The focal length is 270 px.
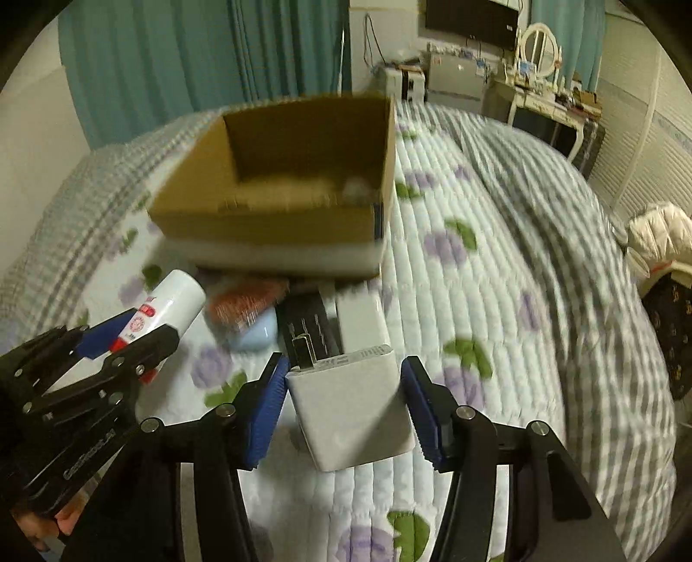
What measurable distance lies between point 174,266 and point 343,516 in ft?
0.998

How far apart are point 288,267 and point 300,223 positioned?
0.065m

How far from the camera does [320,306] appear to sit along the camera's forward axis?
23.3 centimetres

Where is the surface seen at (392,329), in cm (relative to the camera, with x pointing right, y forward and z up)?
(4.0, 22.4, -3.3)

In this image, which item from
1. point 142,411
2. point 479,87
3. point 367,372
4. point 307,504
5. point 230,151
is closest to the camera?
point 367,372

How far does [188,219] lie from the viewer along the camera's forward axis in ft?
0.622

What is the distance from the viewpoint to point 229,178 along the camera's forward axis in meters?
0.320

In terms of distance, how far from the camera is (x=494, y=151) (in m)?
0.359

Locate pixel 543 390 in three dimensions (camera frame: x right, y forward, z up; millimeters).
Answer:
(165, 166, -84)

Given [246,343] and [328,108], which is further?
[328,108]

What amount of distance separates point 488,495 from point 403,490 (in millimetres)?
148

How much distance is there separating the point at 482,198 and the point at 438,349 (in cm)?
21.2

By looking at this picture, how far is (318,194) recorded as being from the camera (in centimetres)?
31.6

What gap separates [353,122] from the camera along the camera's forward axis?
278 mm

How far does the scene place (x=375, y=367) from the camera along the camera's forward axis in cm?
10.6

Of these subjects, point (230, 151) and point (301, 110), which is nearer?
point (301, 110)

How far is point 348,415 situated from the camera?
10.3 cm

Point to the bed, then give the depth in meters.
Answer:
[498,303], 0.213 meters
